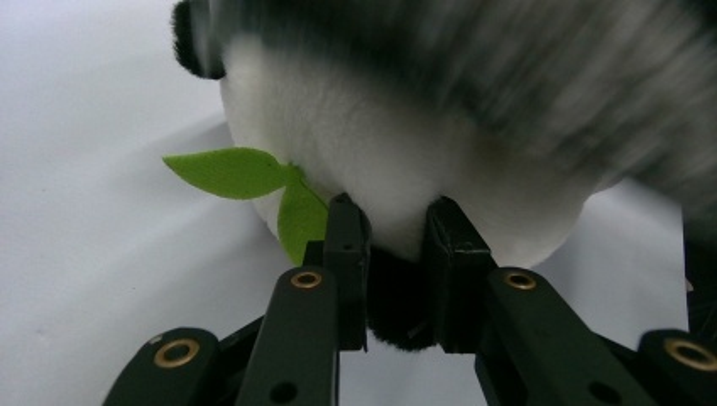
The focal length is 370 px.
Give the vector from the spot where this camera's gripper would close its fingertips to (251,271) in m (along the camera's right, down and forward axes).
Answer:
(-0.052, 0.019, 0.030)

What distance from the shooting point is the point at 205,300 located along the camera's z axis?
0.129 meters

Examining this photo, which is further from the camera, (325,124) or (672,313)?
(672,313)

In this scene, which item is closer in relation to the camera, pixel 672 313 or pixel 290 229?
pixel 290 229

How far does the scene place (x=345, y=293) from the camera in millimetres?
77

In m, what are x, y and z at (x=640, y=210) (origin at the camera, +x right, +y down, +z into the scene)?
(0.241, 0.006, 0.312)

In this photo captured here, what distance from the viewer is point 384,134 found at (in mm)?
113

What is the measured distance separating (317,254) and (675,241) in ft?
1.185

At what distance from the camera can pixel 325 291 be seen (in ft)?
0.224

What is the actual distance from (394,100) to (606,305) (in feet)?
0.687

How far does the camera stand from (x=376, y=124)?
0.112m

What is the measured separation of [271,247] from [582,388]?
0.409 feet

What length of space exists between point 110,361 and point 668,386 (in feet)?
0.440

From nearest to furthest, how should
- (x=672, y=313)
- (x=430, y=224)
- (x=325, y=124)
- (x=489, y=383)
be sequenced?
(x=489, y=383) → (x=430, y=224) → (x=325, y=124) → (x=672, y=313)

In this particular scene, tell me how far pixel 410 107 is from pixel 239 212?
0.086 metres

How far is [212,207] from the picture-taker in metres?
0.149

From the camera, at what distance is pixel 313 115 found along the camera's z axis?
12.2 cm

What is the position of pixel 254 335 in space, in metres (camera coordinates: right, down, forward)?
(-0.019, 0.024, 0.068)

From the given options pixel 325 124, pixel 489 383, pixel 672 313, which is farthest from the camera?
pixel 672 313

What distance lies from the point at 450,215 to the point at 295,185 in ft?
0.190

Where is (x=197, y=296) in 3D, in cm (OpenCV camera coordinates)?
(-5.7, 3.3, 12.9)

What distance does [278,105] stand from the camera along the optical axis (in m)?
0.129

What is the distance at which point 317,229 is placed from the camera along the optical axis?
0.126 metres

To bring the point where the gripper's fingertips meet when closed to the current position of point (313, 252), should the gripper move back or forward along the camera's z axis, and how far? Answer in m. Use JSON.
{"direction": "back", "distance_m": 0.025}

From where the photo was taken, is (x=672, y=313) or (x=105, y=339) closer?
(x=105, y=339)

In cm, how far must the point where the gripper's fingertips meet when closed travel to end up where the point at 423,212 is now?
1.7

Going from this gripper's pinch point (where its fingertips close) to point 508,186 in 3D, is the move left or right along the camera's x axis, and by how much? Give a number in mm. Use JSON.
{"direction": "right", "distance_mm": 38}
